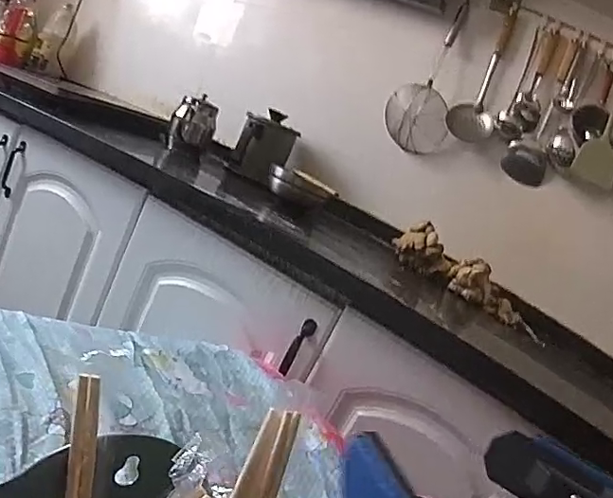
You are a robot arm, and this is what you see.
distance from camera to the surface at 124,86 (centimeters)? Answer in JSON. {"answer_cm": 169}
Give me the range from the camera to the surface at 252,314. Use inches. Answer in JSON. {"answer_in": 34}
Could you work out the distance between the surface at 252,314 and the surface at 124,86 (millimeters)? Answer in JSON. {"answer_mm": 1116}
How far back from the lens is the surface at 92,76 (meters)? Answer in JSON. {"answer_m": 1.74}
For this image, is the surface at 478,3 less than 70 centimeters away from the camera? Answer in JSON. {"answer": false}
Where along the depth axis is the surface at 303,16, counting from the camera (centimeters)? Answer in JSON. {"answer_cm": 146}
